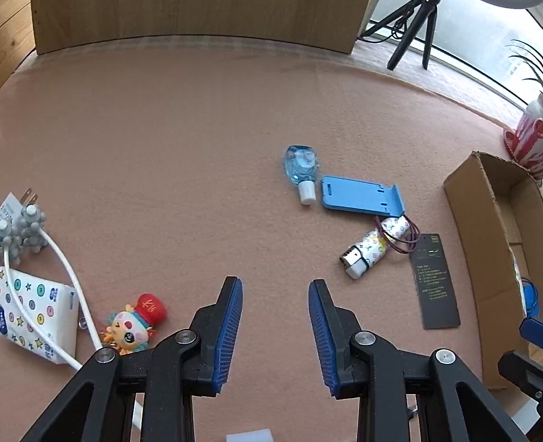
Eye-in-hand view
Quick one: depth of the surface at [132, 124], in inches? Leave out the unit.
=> 9.2
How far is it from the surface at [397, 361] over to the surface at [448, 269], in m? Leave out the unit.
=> 0.219
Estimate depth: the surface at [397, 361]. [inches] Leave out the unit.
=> 2.5
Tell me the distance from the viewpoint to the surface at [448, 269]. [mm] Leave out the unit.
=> 230
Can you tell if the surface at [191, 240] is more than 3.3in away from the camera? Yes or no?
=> yes
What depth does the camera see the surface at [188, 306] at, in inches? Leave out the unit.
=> 6.9
